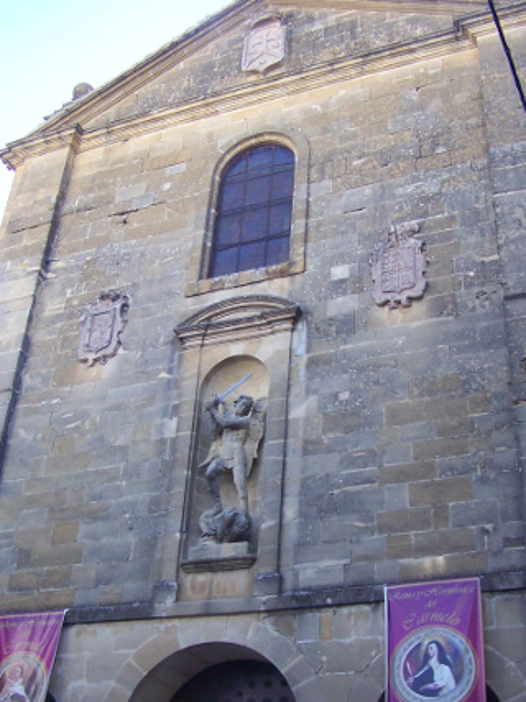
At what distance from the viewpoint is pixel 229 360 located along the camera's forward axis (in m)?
12.6

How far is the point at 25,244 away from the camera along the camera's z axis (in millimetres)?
15294

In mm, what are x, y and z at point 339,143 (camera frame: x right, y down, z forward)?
(1114, -2990, 13845)

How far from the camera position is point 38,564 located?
471 inches

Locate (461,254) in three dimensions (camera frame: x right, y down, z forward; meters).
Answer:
(2.49, -1.21, 11.82)

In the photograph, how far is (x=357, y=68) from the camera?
14411mm

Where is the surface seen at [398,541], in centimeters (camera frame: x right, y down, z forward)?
(149, 210, 1013)

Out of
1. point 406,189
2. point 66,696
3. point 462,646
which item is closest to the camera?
point 462,646

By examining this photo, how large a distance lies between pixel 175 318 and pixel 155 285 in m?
0.80

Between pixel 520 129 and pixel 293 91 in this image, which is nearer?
pixel 520 129

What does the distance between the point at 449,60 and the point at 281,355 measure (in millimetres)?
5178

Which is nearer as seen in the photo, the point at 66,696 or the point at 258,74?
the point at 66,696

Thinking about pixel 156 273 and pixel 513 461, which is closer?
pixel 513 461

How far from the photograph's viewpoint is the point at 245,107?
15.2 metres

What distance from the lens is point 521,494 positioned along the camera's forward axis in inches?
386

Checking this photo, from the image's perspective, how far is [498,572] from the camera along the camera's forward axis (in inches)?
372

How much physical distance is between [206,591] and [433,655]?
113 inches

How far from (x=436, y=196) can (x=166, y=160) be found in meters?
4.86

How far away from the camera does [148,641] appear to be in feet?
35.1

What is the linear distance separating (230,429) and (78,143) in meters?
6.91

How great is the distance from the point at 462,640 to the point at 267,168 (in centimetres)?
806

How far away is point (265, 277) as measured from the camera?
13011mm

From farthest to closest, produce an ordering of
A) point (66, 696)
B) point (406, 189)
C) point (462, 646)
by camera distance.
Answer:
point (406, 189) → point (66, 696) → point (462, 646)
